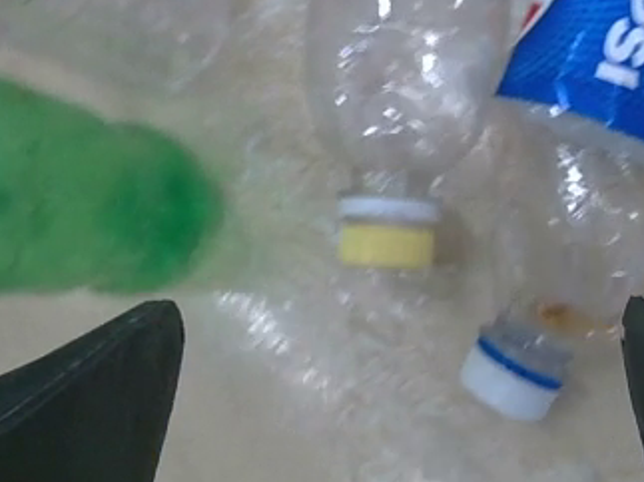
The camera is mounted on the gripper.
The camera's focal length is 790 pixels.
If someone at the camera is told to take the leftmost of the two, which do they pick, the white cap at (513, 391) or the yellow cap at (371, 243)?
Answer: the yellow cap
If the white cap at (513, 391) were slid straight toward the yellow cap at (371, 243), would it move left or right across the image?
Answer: left
